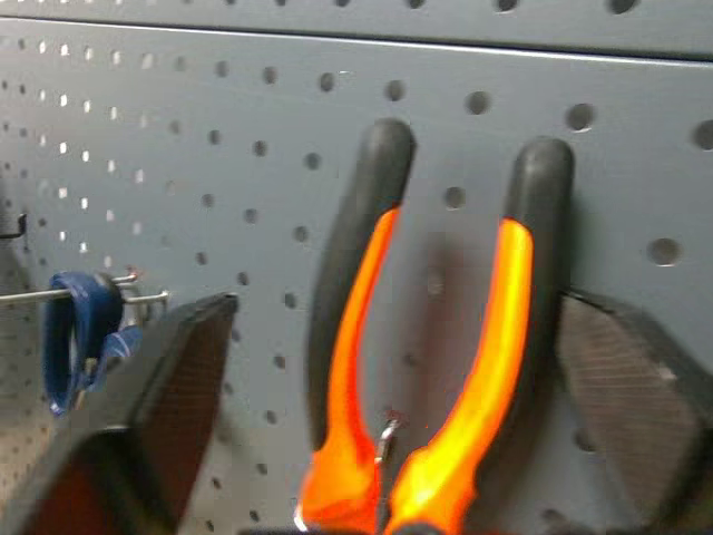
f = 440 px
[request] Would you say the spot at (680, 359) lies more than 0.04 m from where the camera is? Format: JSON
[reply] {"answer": true}
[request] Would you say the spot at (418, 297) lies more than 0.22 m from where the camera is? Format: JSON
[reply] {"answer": false}
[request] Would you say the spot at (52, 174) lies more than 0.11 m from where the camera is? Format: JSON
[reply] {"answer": true}
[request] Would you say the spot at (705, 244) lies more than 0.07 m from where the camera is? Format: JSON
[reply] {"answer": true}
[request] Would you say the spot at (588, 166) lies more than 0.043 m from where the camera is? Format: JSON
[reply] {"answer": true}
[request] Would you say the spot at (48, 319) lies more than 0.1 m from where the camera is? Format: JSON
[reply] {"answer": true}
